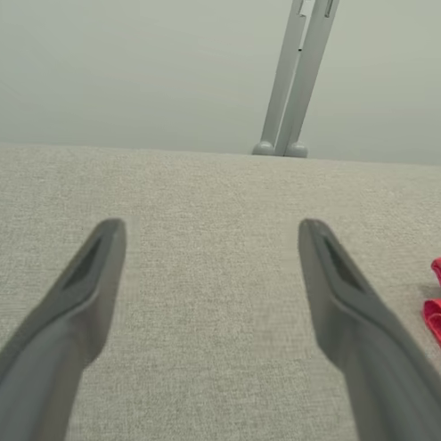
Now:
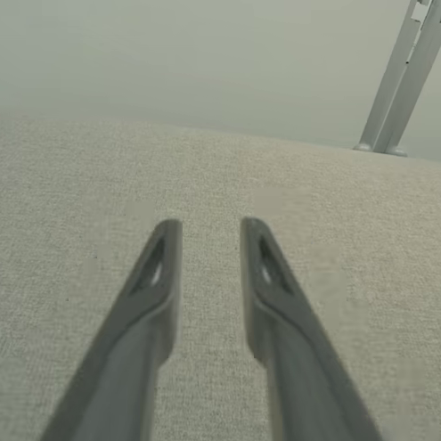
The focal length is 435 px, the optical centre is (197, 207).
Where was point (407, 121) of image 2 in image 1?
[304, 116]
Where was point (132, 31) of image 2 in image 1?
[4, 38]
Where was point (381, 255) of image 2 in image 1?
[253, 282]
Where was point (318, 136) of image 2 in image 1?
[219, 138]
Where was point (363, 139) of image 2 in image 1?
[263, 137]
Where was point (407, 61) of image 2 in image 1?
[297, 56]
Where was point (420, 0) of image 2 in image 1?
out of view
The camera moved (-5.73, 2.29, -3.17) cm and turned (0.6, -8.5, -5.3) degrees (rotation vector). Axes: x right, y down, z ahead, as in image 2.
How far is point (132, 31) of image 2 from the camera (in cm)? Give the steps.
In image 1: (4, 38)
Lens distortion: small
With the camera's turn undone = (4, 38) rotated by (-0.6, 8.5, 5.3) degrees = (92, 38)
Parallax in x = 92 - 132 = -40 px
Pixels from centre = 92 - 197 = -105 px
Depth = (focal length * move right - pixels from centre * move ahead) / parallax = (435 * (-5.73) - (-105) * (-3.17)) / (-40) = (-2492.55 - 332.85) / (-40) = -2825.4 / (-40) = 70.6 cm
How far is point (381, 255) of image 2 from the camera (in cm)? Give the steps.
In image 1: (253, 282)
Lens distortion: small
With the camera's turn undone = (253, 282) rotated by (-0.6, 8.5, 5.3) degrees = (313, 297)
Parallax in x = 313 - 381 = -68 px
Pixels from centre = 313 - 197 = 116 px
Depth = (focal length * move right - pixels from centre * move ahead) / parallax = (435 * (-5.73) - 116 * (-3.17)) / (-68) = (-2492.55 - (-367.72)) / (-68) = -2124.83 / (-68) = 31.2 cm
